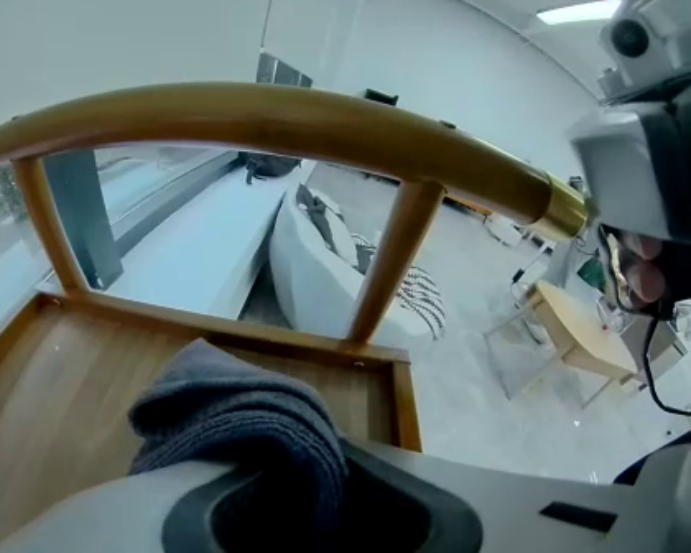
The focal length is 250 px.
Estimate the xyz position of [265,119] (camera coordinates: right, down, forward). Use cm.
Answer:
(-2.8, -6.0, 8.5)

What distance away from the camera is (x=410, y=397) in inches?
5.28

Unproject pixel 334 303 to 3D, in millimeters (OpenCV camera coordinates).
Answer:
(-31, 80, 734)

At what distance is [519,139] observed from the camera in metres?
2.861

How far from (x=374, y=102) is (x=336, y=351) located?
0.430ft

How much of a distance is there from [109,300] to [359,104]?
193mm

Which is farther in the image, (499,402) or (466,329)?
(466,329)

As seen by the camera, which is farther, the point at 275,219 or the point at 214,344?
the point at 275,219

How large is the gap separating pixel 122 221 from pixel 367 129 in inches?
29.53

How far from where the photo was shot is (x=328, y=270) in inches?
28.57

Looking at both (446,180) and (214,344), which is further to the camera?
(214,344)

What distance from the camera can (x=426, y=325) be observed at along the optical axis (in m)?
0.972

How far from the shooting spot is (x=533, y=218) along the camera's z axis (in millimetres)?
106

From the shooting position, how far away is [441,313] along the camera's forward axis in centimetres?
113.7

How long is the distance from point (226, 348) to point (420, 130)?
0.154 metres

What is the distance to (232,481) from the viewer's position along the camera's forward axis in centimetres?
5.5

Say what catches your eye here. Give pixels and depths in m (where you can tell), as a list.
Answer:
- shelf (18,410)
- dark grey cloth (234,400): 0.079 m

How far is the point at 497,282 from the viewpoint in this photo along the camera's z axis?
203.2 cm
